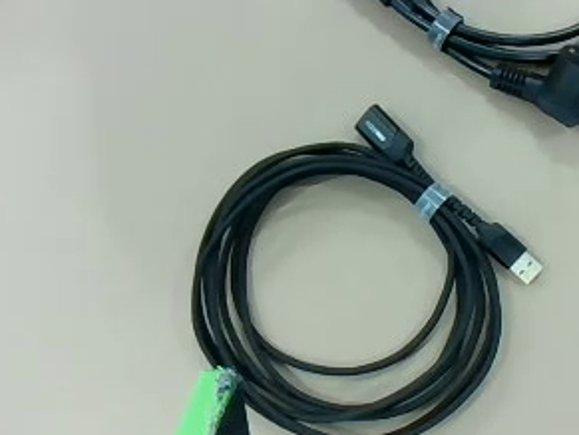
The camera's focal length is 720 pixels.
camera-to-point at (x=472, y=406) distance:
33.9 cm.
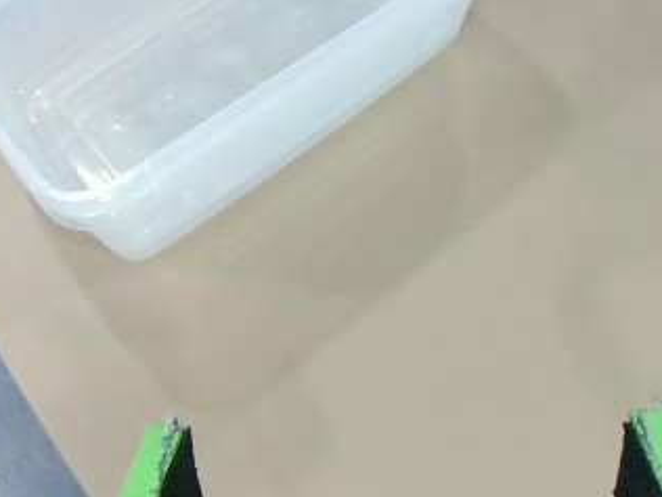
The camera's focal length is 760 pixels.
camera-to-point at (x=338, y=229) distance:
47.7 cm.
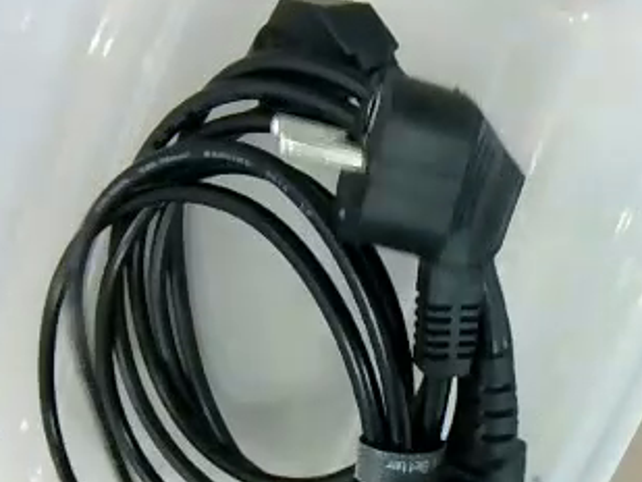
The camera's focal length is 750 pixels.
camera-to-point at (x=331, y=142) distance:
18.9 cm.
